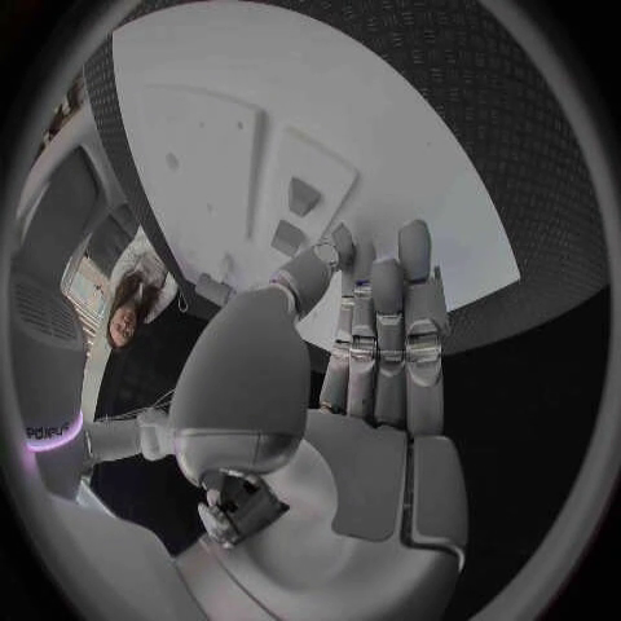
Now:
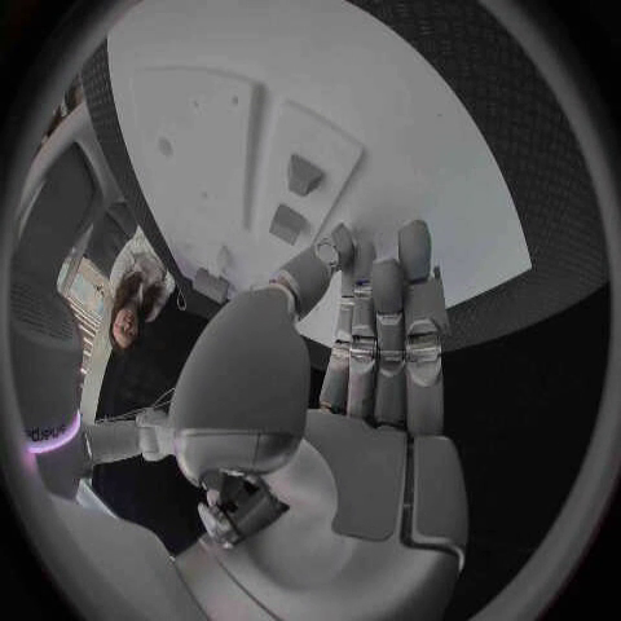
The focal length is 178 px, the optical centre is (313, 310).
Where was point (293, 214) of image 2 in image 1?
[292, 228]
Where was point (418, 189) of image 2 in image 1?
[409, 209]
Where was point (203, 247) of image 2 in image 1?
[207, 254]
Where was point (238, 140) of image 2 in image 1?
[242, 161]
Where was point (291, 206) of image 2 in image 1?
[291, 222]
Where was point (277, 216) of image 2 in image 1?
[278, 231]
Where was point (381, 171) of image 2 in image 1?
[374, 193]
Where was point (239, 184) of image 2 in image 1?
[243, 200]
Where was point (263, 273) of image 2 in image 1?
[264, 279]
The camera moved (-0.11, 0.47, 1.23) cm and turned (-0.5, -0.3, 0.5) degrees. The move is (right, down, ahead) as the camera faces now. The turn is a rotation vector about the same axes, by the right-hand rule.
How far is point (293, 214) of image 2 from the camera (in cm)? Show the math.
Same point in image 1: (292, 228)
Lens distortion: too large to triangulate
Estimated depth ≈ 12.6 cm
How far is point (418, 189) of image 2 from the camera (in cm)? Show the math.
Same point in image 1: (409, 209)
Lens distortion: too large to triangulate
Estimated depth ≈ 9.2 cm
